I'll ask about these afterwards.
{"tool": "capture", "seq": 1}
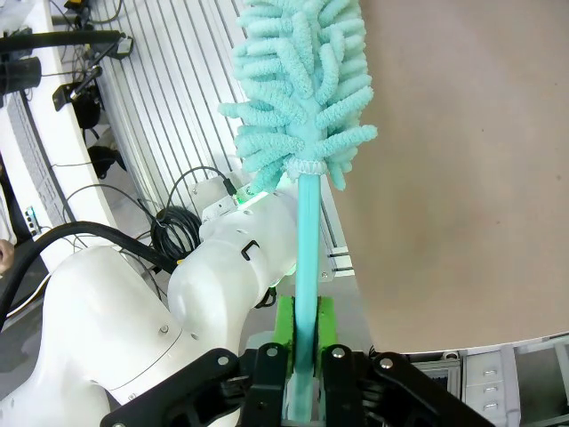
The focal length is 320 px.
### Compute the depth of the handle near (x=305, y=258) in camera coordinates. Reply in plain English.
12.4 cm, roughly.

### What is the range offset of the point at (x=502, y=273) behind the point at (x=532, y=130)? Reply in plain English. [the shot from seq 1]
7.2 cm more distance.

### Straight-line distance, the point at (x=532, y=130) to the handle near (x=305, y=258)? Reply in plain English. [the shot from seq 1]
Roughly 27.3 cm in a straight line.

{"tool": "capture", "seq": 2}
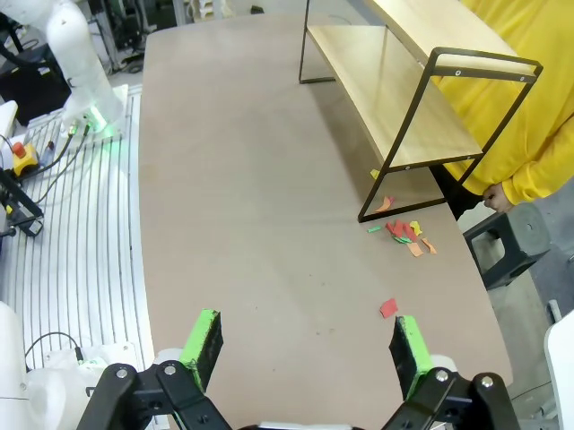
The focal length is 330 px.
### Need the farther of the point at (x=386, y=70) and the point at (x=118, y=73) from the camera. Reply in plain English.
The point at (x=118, y=73) is further away.

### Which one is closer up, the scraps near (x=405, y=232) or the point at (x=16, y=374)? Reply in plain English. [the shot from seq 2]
Closer: the point at (x=16, y=374)

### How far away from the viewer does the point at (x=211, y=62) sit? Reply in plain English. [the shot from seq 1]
Roughly 50.1 cm from the viewpoint.

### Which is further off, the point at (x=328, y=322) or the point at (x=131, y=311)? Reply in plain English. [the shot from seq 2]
The point at (x=131, y=311) is further away.

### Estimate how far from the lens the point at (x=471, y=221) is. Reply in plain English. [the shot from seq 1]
It's 30.0 cm away.

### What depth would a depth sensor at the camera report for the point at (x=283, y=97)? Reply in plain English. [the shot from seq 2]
I'd say 71.5 cm.

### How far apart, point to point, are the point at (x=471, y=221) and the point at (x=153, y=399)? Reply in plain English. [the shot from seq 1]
Around 33.1 cm, point to point.

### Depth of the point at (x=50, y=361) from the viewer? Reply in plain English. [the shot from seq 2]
Approximately 61.3 cm.

